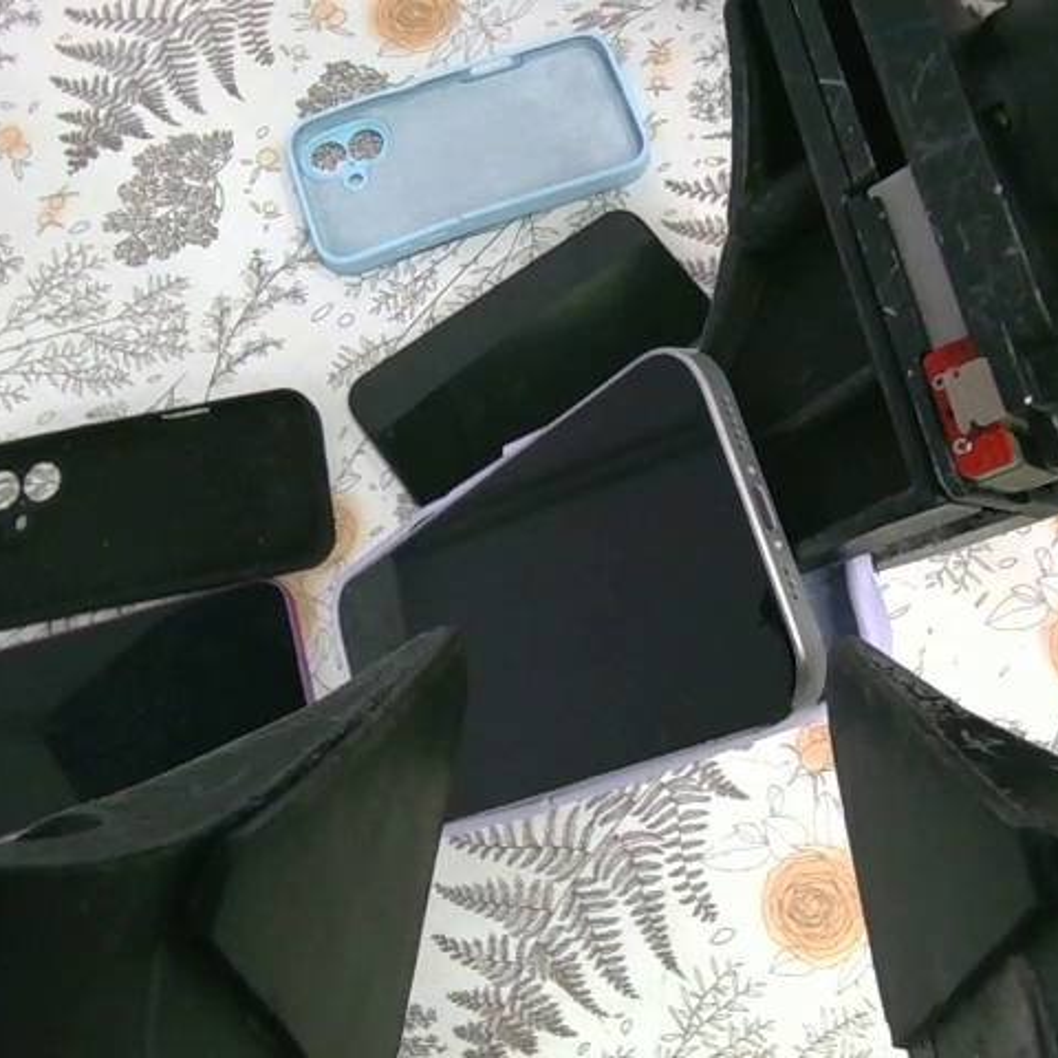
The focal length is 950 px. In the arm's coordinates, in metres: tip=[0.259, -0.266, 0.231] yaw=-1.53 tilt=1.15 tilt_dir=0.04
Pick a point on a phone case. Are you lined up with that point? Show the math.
Phone case: pixel (503, 137)
Spot straight below the gripper: (637, 680)
Error right in the picture ≈ -0.064 m
Error up in the picture ≈ 0.265 m
Picture right, in the arm's axes = (cos(yaw), sin(yaw)) = (cos(-1.53), sin(-1.53)) = (0.041, -0.999)
Picture up, in the arm's axes = (-sin(yaw), cos(yaw)) = (0.999, 0.041)
Move = error right × picture right + error up × picture up = -0.064 × (0.041, -0.999) + 0.265 × (0.999, 0.041) = (0.262, 0.075) m
New position = tip + move = (0.259, -0.266) + (0.262, 0.075) = (0.521, -0.191) m
Distance to move = √(0.262² + 0.075²) = 0.273 m
Lined up (within 0.02 m)? 0.273 ≥ 0.02, so no
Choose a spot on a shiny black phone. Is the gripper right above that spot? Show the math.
Shiny black phone: pixel (62, 717)
Spot straight below the gripper: (637, 680)
Error right in the picture ≈ -0.222 m
Error up in the picture ≈ 0.011 m, ignoring height (the point only appears below the landing spot because of the viewpoint)
Picture right, in the arm's axes = (cos(yaw), sin(yaw)) = (cos(-1.53), sin(-1.53)) = (0.041, -0.999)
Picture up, in the arm's axes = (-sin(yaw), cos(yaw)) = (0.999, 0.041)
Move = error right × picture right + error up × picture up = -0.222 × (0.041, -0.999) + 0.011 × (0.999, 0.041) = (0.002, 0.222) m
New position = tip + move = (0.259, -0.266) + (0.002, 0.222) = (0.261, -0.044) m
Distance to move = √(0.002² + 0.222²) = 0.222 m
Lined up (within 0.02 m)? 0.222 ≥ 0.02, so no
